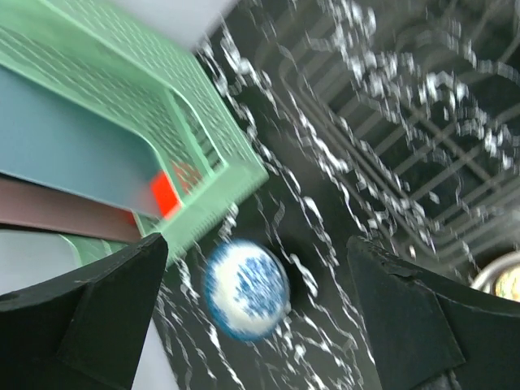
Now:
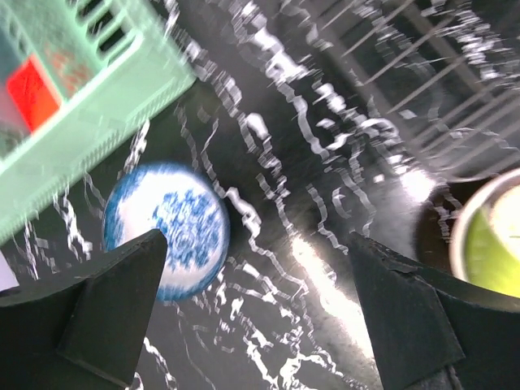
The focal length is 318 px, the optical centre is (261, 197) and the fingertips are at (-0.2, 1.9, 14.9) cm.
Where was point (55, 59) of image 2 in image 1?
[177, 171]
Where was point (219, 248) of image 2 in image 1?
[283, 302]
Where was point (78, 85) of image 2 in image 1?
[190, 187]
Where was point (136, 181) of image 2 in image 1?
[225, 252]
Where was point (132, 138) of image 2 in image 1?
[226, 218]
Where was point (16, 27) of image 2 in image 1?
[155, 152]
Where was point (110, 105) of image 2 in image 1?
[211, 198]
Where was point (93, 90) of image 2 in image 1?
[199, 194]
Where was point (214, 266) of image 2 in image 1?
[280, 316]
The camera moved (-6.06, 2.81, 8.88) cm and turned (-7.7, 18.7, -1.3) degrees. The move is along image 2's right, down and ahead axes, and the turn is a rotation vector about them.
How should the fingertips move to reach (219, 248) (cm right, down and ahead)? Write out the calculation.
Match in image 1: (283, 302)
Lens distortion: small
With the camera's turn undone = (283, 302) rotated by (7.7, -18.7, 1.3) degrees = (176, 258)
Parallax in x = 176 - 219 = -43 px
Pixels from centre = 176 - 261 = -85 px
Depth = (focal length × move right - pixels from centre × move ahead) / parallax = (318 × (-6.06) - (-85) × 8.88) / (-43) = (-1927.08 - (-754.8)) / (-43) = -1172.28 / (-43) = 27.3 cm
Right of the camera = (x - centre x) × depth / focal length = (219 - 261) × 27.3 / 318 = -3.6 cm
Down from the camera = (y - centre y) × depth / focal length = (248 - 197) × 27.3 / 318 = 4.4 cm
From the fingertips = (right, down, depth) - fingertips = (-3.6, 4.4, 27.3) - (-0.2, 1.9, 14.9) = (-3.4, 2.5, 12.4) cm
Is that point where the fingertips would close? no
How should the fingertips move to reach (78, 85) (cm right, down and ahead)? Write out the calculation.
Match in image 1: (190, 187)
Lens distortion: small
With the camera's turn undone = (190, 187) rotated by (7.7, -18.7, 1.3) degrees = (66, 136)
Parallax in y = 136 - 85 = 51 px
Pixels from centre = 136 - 197 = -61 px
Depth = (focal length × move down - pixels from centre × move ahead) / parallax = (318 × 2.81 - (-61) × 8.88) / 51 = (893.58 - (-541.68)) / 51 = 1435.26 / 51 = 28.1 cm
Right of the camera ≈ -16.3 cm
Down from the camera ≈ -10.1 cm
From the fingertips = (right, down, depth) - fingertips = (-16.3, -10.1, 28.1) - (-0.2, 1.9, 14.9) = (-16.1, -12.0, 13.2) cm
Is that point where the fingertips would close? no
